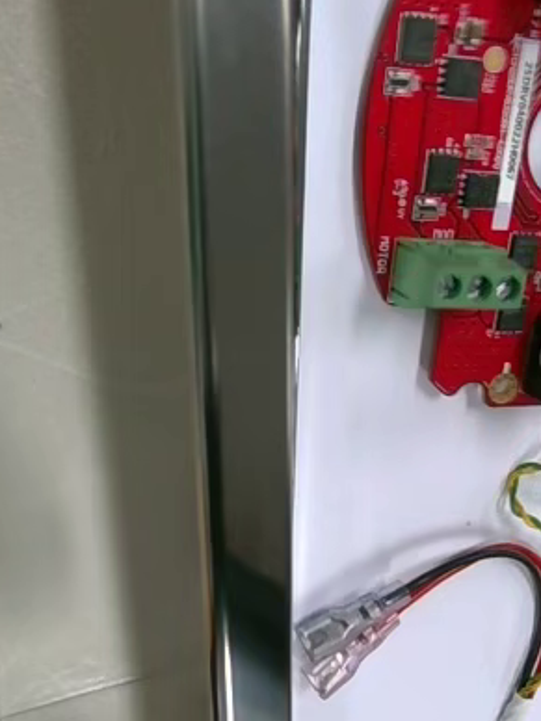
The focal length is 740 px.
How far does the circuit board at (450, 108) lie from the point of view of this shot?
Maybe 11.6 centimeters.
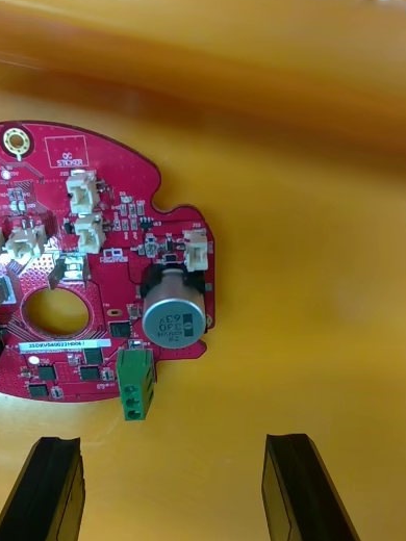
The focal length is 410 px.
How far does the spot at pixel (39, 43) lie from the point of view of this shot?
Maybe 9.8 centimeters.
